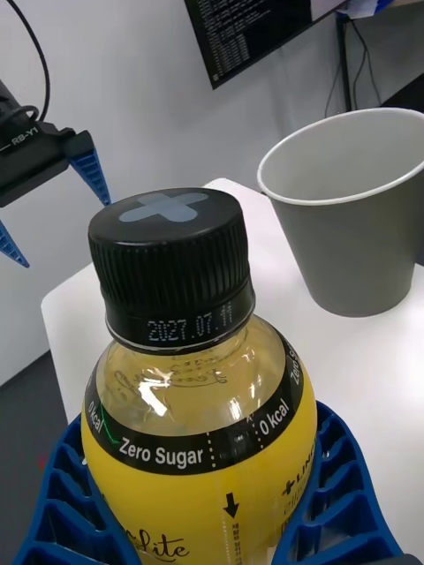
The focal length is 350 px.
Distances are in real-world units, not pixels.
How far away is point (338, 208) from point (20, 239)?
5.246 ft

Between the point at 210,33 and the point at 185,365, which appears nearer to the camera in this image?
the point at 185,365

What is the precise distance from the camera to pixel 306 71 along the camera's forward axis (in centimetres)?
199.2

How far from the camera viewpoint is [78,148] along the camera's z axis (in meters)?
0.395

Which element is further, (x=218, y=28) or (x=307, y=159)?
(x=218, y=28)

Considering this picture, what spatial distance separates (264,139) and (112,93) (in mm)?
925

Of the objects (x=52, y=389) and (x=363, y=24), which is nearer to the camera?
(x=52, y=389)

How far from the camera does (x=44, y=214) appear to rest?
5.274 ft

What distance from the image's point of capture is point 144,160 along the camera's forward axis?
1739mm

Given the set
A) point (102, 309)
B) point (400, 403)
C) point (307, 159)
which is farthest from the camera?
point (102, 309)

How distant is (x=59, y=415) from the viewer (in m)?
1.608

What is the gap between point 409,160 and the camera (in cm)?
45.1

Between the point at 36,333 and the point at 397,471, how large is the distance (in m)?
1.845

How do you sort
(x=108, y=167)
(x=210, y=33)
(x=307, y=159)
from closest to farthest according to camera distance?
(x=307, y=159), (x=210, y=33), (x=108, y=167)

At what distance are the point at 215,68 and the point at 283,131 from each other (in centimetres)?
85.9

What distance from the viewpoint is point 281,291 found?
61.1cm

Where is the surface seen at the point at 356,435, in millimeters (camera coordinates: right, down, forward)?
(176, 179, 409)

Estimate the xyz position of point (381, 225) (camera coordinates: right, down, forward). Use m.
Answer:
(0.188, -0.065, 0.377)

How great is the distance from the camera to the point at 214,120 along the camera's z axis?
1.840 m

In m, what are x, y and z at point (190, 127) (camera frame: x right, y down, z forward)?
(-0.093, -0.817, 1.790)

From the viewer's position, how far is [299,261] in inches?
19.96

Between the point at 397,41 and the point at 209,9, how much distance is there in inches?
63.60

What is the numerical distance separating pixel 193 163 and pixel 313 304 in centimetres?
151.3
